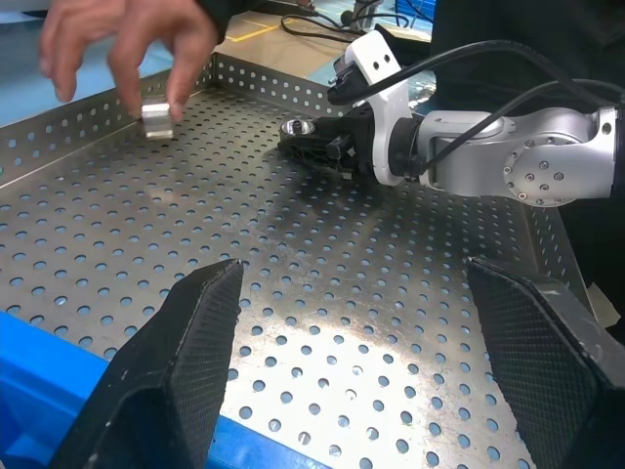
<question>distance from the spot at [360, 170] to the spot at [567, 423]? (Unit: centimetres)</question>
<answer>29.0 centimeters</answer>
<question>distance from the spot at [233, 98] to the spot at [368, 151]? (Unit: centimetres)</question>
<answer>22.2 centimeters</answer>
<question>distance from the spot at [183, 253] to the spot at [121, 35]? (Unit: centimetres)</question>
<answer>17.7 centimeters</answer>
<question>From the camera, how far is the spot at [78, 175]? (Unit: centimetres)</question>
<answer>29.0 centimeters</answer>
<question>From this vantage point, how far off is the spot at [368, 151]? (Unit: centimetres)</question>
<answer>32.0 centimeters</answer>
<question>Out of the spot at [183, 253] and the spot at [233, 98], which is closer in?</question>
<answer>the spot at [183, 253]</answer>
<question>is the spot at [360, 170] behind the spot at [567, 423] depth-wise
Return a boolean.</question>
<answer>true</answer>
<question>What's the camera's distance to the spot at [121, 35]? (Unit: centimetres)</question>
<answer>28.4 centimeters</answer>
